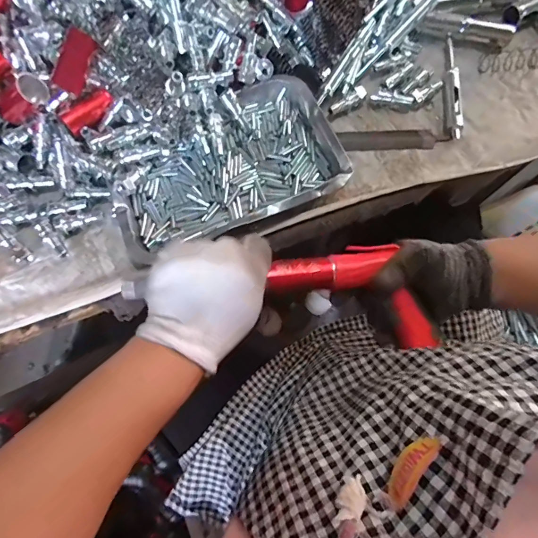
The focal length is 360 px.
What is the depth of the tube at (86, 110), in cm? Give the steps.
Opposite edges: (66, 127), (112, 96)
Physical span ≈ 6.2 cm
Span in pixels = √((112 - 66)² + (127 - 96)²) = 55 px
Distance = focal length × physical span / span in pixels = 360 × 6.2 / 55 = 40.6 cm
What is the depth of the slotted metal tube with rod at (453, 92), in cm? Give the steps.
Opposite edges: (447, 34), (457, 139)
Physical span ≈ 13.7 cm
Span in pixels = √((457 - 447)² + (139 - 34)²) = 105 px
Distance = focal length × physical span / span in pixels = 360 × 13.7 / 105 = 47.0 cm
